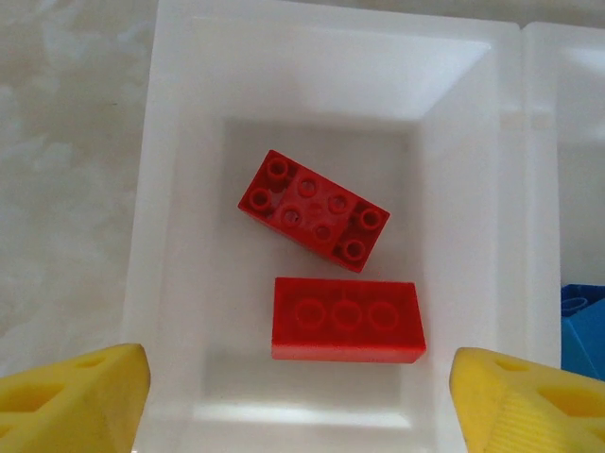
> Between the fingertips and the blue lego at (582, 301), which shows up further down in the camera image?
the fingertips
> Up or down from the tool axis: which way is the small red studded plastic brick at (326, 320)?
down
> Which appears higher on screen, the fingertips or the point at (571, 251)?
the point at (571, 251)
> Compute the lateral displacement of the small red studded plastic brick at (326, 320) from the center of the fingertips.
0.012 metres to the right
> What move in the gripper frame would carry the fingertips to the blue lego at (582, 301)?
0.133 metres to the right, 0.034 metres down and 0.072 metres forward
